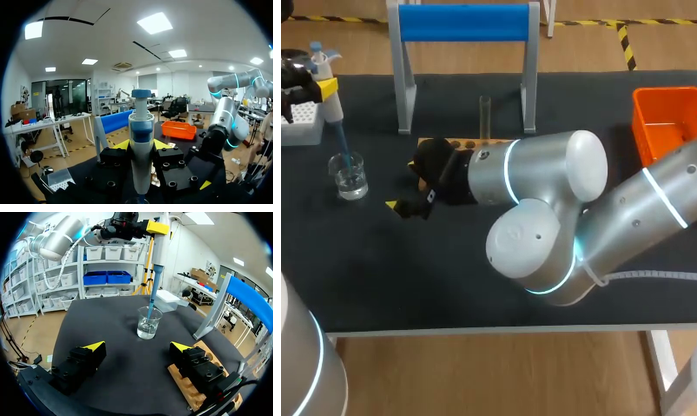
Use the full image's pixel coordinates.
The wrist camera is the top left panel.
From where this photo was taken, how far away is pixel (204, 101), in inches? The depth is 126.4 inches.
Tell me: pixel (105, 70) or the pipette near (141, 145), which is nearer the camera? Going with the pipette near (141, 145).
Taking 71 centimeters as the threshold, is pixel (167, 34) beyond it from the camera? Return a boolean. True
